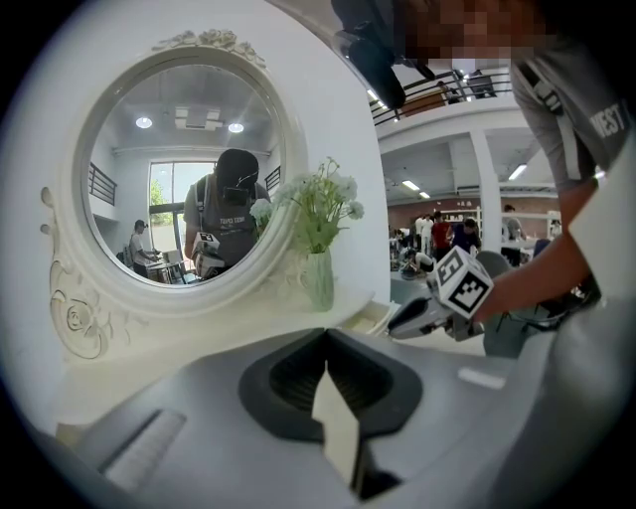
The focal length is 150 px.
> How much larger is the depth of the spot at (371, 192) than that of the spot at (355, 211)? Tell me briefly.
The spot at (371, 192) is farther by 359 mm.
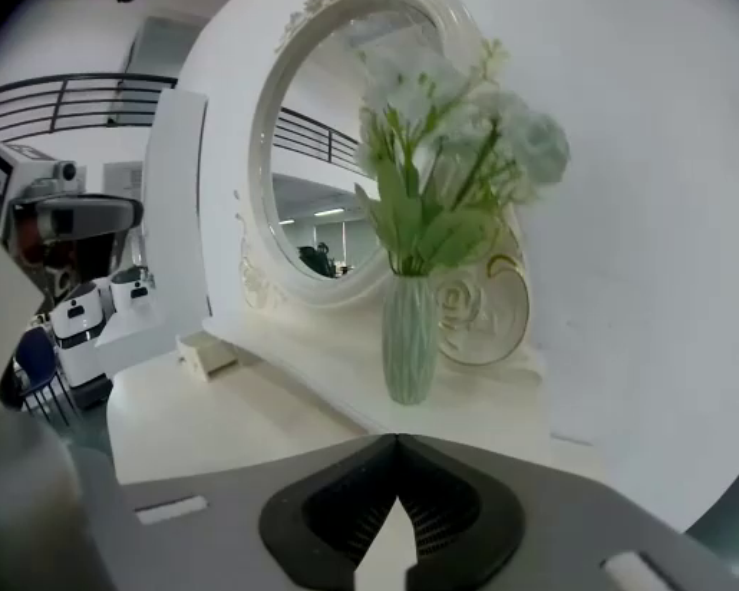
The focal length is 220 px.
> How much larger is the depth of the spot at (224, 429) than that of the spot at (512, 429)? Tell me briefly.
The spot at (224, 429) is farther by 121 mm.
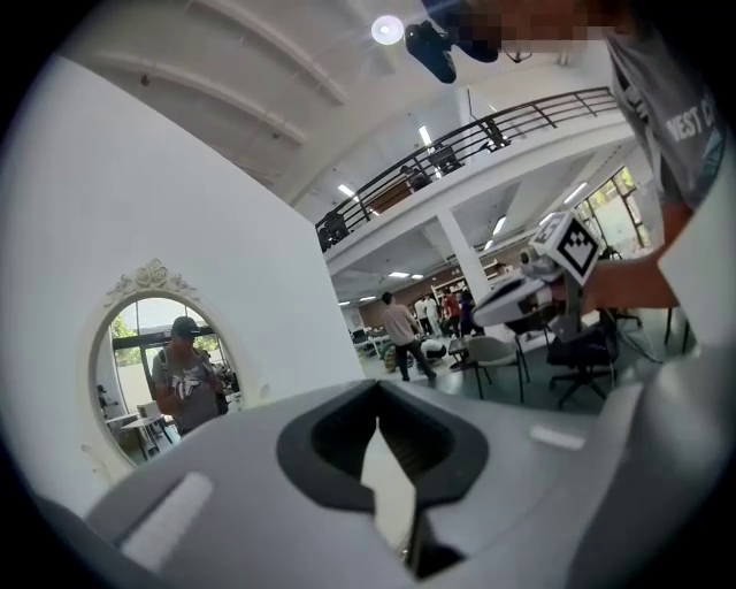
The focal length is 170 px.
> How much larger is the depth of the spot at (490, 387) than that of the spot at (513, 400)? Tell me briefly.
The spot at (490, 387) is farther by 477 mm.
